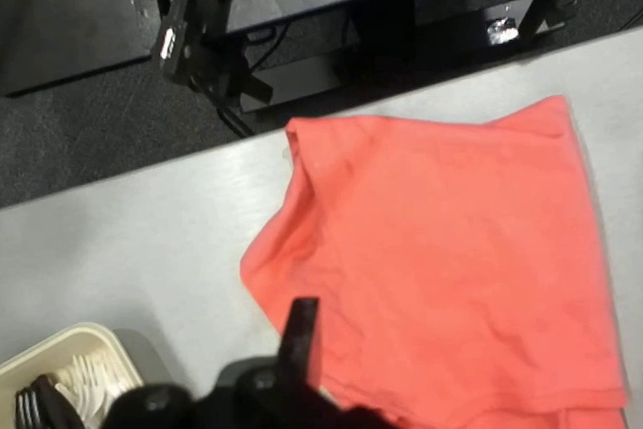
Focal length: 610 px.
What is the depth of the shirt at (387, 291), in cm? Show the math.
True size: about 25.7 cm
Endpoints: (257, 303), (607, 273)
Size in the image = sqrt((607 - 257)^2 + (303 - 273)^2) = 351 px
Distance from the camera = focal length * true size / size in the image = 610 * 25.7 / 351 = 44.7 cm
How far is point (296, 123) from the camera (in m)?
0.428
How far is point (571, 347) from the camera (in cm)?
43.2
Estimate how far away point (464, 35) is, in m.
1.026
